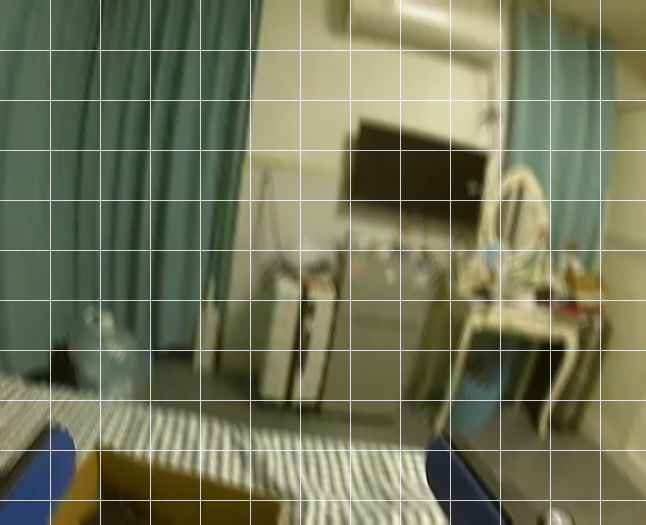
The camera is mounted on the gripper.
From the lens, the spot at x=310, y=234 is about seven feet away.
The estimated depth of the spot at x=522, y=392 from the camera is eight feet.
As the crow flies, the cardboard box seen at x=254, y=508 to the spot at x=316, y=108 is seven feet.
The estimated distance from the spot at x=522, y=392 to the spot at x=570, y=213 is four feet.
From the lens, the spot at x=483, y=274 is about seven feet away.
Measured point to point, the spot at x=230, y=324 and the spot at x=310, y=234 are two feet apart.
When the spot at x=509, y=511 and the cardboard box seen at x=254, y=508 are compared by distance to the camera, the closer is the spot at x=509, y=511.
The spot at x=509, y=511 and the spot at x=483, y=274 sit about seven feet from each other.
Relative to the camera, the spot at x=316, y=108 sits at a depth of seven feet.
